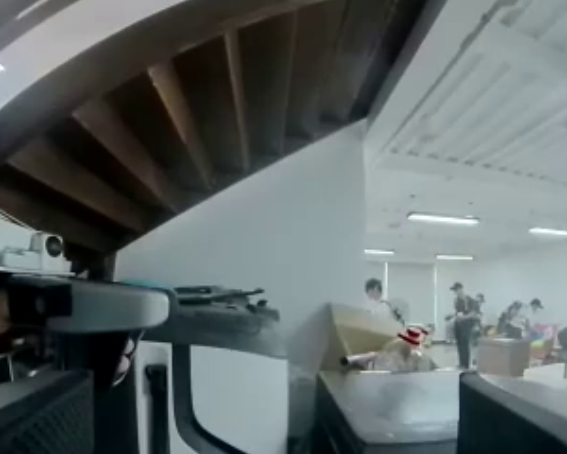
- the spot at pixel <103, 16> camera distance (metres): 0.7
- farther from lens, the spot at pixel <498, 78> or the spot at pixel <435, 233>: spot at pixel <435, 233>
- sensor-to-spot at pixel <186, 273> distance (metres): 1.9
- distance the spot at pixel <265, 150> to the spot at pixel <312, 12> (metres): 1.0
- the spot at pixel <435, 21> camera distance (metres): 1.1
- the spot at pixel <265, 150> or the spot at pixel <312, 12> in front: spot at pixel <312, 12>
